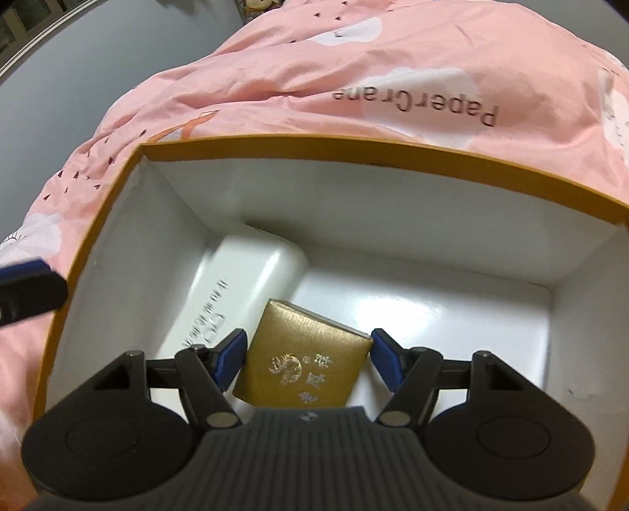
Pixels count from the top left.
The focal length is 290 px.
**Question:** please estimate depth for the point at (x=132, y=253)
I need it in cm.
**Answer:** 16.9 centimetres or so.

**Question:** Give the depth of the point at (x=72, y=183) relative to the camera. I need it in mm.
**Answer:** It's about 337 millimetres away.

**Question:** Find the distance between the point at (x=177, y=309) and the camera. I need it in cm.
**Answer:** About 21.3 centimetres.

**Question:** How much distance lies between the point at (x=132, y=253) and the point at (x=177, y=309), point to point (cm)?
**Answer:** Best guess: 6.3 centimetres.

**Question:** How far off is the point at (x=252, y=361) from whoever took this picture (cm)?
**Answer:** The point at (x=252, y=361) sits about 13.3 centimetres away.

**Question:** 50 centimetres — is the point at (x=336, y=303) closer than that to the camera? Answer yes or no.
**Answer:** yes

